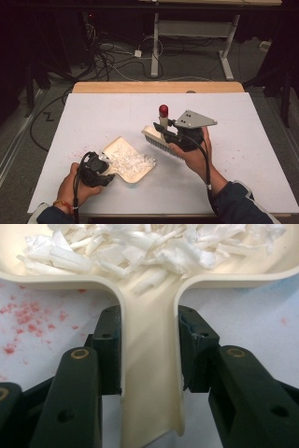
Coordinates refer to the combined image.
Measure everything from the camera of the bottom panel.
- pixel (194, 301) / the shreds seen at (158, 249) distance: 3.2 cm.
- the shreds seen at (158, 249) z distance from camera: 10.4 cm.
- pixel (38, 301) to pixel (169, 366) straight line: 7.9 cm.
